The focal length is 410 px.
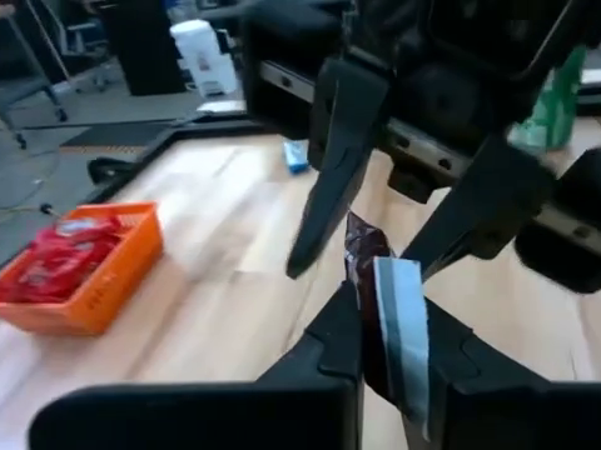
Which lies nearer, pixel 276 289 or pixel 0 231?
pixel 276 289

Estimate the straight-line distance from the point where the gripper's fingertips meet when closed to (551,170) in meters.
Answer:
0.080

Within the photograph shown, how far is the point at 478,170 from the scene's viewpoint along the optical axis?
0.459 feet

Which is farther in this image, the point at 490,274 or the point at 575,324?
the point at 490,274

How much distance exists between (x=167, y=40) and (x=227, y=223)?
4355 millimetres

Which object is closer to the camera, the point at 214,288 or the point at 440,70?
the point at 440,70

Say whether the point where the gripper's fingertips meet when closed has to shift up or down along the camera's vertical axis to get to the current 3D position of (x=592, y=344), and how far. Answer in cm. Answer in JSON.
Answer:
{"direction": "down", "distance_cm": 6.5}

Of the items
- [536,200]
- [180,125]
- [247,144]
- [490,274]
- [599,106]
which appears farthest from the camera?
[180,125]

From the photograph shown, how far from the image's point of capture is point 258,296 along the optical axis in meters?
0.389

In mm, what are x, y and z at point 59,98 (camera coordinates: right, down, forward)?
(-2874, -1525, 5150)

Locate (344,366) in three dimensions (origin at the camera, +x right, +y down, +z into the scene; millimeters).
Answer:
(7, 22, 62)

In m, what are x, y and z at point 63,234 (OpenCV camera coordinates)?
(-0.247, 0.010, 0.449)

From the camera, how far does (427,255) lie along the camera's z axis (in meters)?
0.132

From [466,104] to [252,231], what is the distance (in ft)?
1.149

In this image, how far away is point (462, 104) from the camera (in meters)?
0.156

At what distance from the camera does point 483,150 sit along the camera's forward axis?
140 millimetres

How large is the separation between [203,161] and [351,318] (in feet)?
2.041

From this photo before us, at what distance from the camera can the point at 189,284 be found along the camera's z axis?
427 mm

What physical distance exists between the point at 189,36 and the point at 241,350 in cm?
400.1

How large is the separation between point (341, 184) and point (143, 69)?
16.134 feet

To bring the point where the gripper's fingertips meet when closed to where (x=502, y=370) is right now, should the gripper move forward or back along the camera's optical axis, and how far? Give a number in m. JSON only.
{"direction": "back", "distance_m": 0.049}

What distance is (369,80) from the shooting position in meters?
0.152

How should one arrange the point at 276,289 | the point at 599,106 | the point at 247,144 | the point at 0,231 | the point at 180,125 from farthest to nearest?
the point at 0,231 > the point at 180,125 > the point at 247,144 > the point at 599,106 > the point at 276,289

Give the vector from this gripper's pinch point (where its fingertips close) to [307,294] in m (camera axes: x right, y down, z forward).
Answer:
(-0.014, 0.044, 0.269)

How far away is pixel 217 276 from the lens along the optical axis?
16.83 inches

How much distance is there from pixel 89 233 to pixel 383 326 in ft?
1.451

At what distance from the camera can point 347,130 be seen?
0.153 meters
